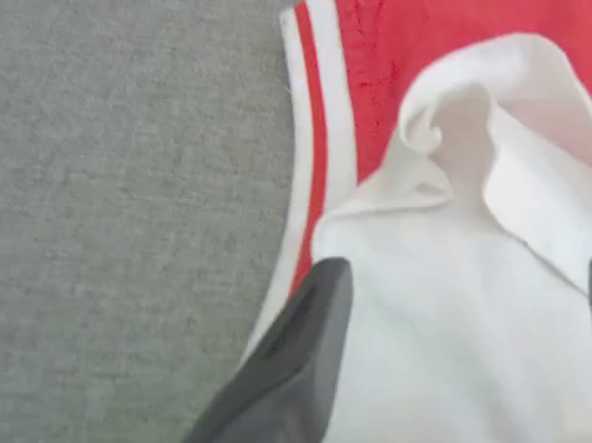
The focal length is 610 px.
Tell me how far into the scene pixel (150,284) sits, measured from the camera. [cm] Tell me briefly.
Around 14.1 centimetres.

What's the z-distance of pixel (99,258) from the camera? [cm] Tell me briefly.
About 14.5 centimetres from the camera.

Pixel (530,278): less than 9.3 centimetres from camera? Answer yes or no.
no

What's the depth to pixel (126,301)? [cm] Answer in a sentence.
It's 13.9 centimetres away.

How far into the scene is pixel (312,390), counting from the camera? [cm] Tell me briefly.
Depth: 8.4 centimetres.

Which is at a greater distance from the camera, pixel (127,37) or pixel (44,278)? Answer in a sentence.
Pixel (127,37) is more distant.

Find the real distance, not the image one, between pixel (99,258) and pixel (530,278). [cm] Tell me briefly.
roughly 9.5 centimetres

